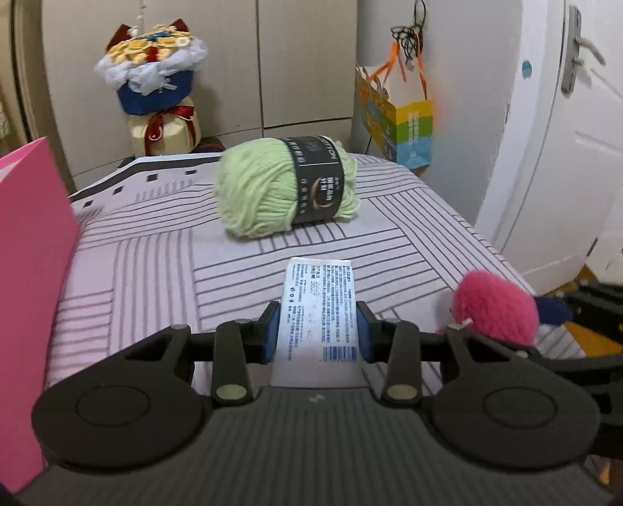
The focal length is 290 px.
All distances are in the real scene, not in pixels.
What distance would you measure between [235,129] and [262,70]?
0.218 m

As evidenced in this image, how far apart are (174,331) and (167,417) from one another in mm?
51

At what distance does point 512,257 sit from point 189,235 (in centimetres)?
82.6

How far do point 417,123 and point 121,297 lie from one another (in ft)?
2.116

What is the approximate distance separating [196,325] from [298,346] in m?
0.084

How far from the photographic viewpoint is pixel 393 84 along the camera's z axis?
58.3 centimetres

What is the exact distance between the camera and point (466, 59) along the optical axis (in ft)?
1.541

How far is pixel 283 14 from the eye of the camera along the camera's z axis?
27.77 inches

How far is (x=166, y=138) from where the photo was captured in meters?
0.626

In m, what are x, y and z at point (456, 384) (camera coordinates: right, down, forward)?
(0.034, 0.034, 0.057)

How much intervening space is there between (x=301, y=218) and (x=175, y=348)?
0.522 feet

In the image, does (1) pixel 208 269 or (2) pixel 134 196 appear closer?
(1) pixel 208 269

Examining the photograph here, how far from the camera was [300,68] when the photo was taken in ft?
2.775

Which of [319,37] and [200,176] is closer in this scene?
[200,176]

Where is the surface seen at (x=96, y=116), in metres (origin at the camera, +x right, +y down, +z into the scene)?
(-0.679, -0.385, 0.656)

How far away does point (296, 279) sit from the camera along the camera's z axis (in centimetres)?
16.0

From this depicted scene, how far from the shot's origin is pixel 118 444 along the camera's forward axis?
36 millimetres

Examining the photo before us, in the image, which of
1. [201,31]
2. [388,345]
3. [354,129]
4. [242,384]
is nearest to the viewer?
[242,384]

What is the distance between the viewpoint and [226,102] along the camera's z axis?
827 mm

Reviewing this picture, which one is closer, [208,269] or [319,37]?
[208,269]

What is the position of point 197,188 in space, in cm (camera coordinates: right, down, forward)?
(-13.2, -5.9, 30.6)

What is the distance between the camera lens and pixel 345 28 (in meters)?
0.800

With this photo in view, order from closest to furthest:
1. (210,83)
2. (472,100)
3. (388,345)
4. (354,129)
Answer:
(388,345) → (472,100) → (210,83) → (354,129)
